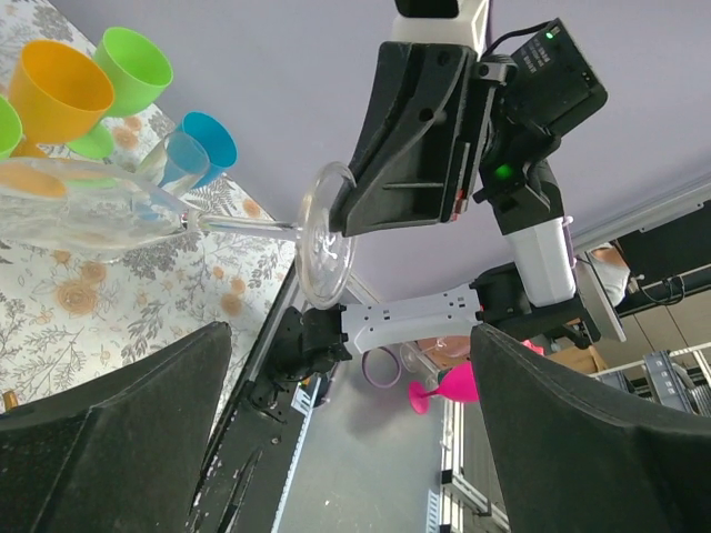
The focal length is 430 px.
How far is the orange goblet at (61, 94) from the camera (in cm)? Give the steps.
Actual size ≈ 10.1 cm
Edges: (61, 43), (61, 143)
Apparent size = 143 − 43 = 100 px
Depth = focal length × actual size ÷ apparent size = 430 × 10.1 ÷ 100 = 43.4 cm
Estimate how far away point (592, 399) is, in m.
0.080
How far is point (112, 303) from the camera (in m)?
0.542
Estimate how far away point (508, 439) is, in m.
0.110
